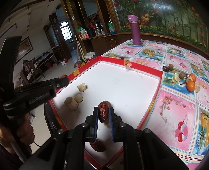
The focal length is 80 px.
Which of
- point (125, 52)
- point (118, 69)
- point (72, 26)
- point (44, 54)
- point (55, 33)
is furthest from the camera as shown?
point (44, 54)

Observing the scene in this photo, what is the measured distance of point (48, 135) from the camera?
0.866 m

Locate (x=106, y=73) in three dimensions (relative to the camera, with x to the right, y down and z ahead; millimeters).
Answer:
(10, -50, 266)

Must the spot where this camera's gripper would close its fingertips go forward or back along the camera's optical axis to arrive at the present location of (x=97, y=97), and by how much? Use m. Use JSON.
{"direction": "forward", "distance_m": 0.067}

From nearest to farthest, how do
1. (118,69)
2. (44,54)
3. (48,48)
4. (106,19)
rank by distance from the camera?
(118,69), (106,19), (44,54), (48,48)

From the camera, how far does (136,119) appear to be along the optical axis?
136 mm

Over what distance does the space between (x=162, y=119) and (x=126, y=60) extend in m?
0.203

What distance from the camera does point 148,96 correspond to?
6.54 inches

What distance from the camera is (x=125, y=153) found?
43 millimetres

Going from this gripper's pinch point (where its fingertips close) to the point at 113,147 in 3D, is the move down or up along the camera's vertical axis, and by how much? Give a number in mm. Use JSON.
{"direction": "down", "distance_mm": 63}

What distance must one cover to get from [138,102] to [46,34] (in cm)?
529.3

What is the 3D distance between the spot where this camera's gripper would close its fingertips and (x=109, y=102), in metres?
0.036

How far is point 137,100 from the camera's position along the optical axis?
6.56 inches

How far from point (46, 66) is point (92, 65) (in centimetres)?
413.0

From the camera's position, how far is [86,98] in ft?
0.669

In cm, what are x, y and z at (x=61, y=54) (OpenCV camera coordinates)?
(-199.4, -158.6, 317.8)

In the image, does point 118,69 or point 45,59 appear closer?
point 118,69

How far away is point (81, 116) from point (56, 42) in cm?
444.1

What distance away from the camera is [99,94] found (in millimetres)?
202

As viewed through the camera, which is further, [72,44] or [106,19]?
[72,44]

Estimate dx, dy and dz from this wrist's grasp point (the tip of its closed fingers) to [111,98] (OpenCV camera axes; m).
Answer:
(0.017, -0.013, 0.058)

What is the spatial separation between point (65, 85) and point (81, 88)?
0.210ft

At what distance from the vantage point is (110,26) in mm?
1154

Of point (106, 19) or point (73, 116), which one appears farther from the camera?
point (106, 19)

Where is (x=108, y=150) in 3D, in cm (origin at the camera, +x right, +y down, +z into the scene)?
(0.7, 10.4, 10.6)

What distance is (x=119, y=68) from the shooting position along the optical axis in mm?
273

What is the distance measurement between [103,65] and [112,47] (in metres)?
1.315
